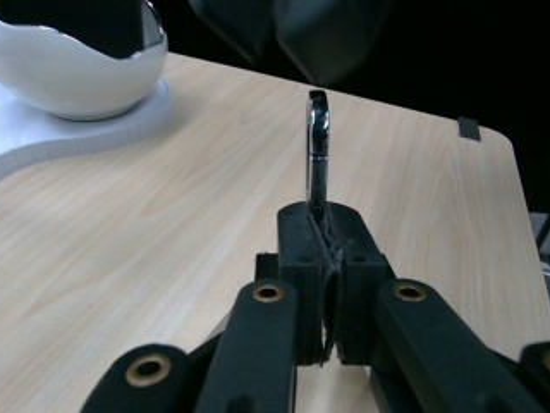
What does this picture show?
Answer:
A black gripper is pinching a shiny metal object over a light wood-grain table, with a white bowl on a white base at the upper left.
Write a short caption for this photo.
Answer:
A black robot gripper holds a shiny metal object above a wooden table.
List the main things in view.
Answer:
Black gripper, shiny metal object, white bowl, white wavy-edged base, wood-grain table
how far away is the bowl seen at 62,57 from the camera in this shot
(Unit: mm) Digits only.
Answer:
248
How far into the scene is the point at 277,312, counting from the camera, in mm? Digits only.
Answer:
66
